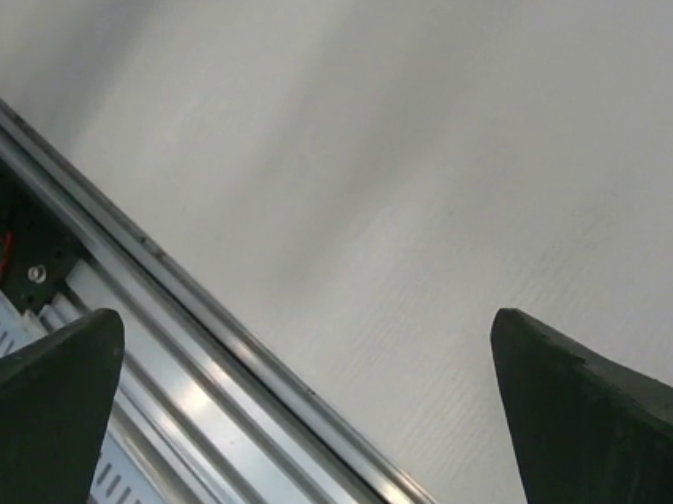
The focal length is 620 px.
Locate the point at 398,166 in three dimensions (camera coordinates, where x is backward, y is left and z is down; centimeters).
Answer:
(-35.5, -3.6, -4.9)

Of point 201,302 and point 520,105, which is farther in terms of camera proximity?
point 201,302

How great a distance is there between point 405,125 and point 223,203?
0.129 metres

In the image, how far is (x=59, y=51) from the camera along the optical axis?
49.2 centimetres

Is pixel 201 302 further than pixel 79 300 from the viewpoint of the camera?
No

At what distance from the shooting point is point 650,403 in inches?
3.59

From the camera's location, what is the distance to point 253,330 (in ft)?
1.248

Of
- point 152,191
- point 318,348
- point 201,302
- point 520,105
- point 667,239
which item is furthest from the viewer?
point 152,191

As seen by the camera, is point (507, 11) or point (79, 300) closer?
point (507, 11)

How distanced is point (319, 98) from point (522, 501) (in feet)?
0.826

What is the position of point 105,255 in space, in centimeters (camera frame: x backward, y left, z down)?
(-43.7, 16.5, 0.2)

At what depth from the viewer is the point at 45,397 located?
0.105 meters

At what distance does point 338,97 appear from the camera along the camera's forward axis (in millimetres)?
378

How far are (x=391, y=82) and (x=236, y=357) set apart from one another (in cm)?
19.2

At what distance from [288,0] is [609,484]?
1.237ft

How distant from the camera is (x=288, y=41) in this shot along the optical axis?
1.311ft

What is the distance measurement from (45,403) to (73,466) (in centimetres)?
2.0

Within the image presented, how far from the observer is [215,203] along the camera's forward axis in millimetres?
405

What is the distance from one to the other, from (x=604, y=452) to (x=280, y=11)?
37.2 centimetres

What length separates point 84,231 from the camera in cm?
44.5

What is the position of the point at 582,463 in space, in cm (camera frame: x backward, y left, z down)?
(-10.3, -4.0, 3.5)

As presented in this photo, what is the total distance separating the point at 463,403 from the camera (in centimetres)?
32.2

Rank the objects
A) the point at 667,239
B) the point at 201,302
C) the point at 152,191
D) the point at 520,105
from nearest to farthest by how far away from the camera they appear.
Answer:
1. the point at 667,239
2. the point at 520,105
3. the point at 201,302
4. the point at 152,191
